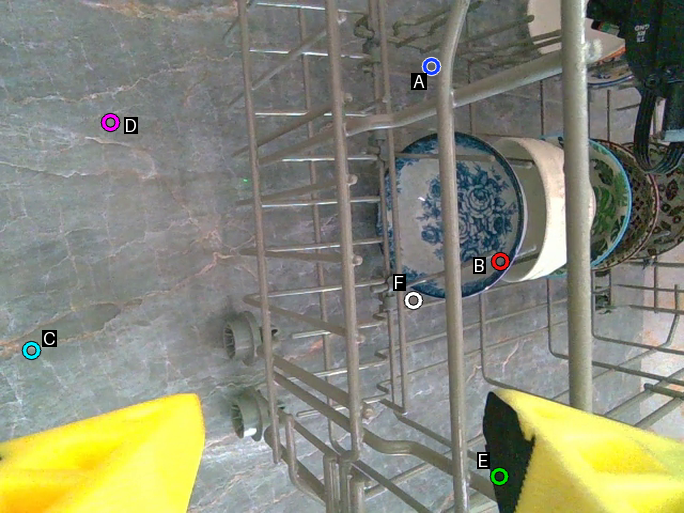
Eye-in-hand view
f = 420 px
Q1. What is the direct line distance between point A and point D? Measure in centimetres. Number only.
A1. 28.1

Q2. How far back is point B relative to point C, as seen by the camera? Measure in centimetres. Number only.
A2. 5.1

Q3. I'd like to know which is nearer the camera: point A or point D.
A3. point D

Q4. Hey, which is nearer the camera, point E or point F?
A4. point E

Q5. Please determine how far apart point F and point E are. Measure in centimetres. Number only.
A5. 30.1

